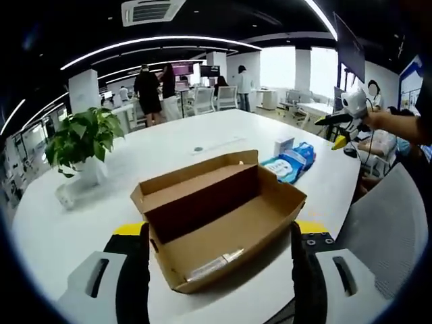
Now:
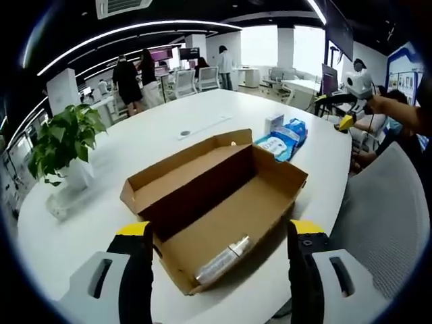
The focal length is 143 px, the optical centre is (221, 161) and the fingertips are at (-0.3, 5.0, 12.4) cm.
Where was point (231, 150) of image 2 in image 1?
[238, 168]
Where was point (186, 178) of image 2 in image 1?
[193, 189]
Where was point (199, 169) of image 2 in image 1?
[206, 182]
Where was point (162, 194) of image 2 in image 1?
[169, 200]
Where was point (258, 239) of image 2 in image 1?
[247, 251]
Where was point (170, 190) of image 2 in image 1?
[177, 197]
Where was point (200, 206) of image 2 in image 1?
[202, 216]
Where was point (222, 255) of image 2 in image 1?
[215, 262]
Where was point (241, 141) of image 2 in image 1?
[249, 161]
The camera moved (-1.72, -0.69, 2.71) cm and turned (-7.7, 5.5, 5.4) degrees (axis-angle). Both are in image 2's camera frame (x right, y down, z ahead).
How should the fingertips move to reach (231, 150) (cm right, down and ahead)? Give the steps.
In image 1: (238, 168)
Lens distortion: small
With the camera's turn undone = (238, 168) rotated by (7.7, -5.5, -5.4) degrees = (224, 148)
Shift in x = 224 - 231 = -7 px, too small to triangulate
Depth ≈ 34.8 cm
Right of the camera ≈ 2.6 cm
Down from the camera ≈ -2.7 cm
From the fingertips = (right, down, depth) - fingertips = (2.6, -2.7, 34.8) - (-0.3, 5.0, 12.4) = (2.9, -7.7, 22.4) cm
Between the fingers? no
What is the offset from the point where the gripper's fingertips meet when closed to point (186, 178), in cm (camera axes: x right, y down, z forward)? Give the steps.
In image 1: (193, 189)
Lens distortion: small
With the camera's turn undone = (193, 189) rotated by (7.7, -5.5, -5.4) degrees = (181, 173)
Shift in x = 181 - 186 = -5 px, too small to triangulate
Depth ≈ 27.0 cm
Right of the camera ≈ -6.7 cm
Down from the camera ≈ 3.4 cm
From the fingertips = (right, down, depth) - fingertips = (-6.7, 3.4, 27.0) - (-0.3, 5.0, 12.4) = (-6.4, -1.6, 14.6) cm
Between the fingers? no
